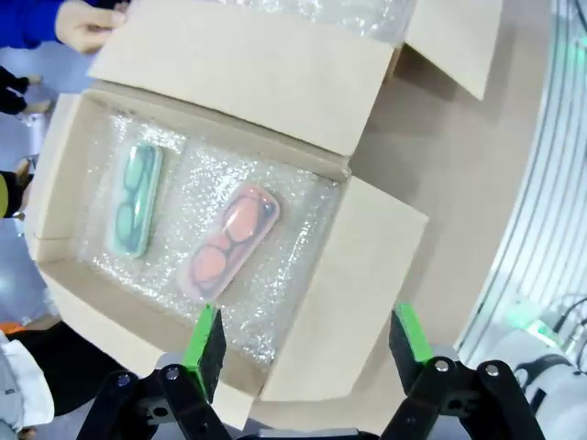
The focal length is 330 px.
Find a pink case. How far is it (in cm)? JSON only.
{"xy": [229, 244], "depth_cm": 42.5}
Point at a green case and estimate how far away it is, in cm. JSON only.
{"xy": [134, 199], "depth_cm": 43.4}
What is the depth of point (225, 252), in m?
0.426
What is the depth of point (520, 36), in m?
0.353
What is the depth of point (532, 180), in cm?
47.9
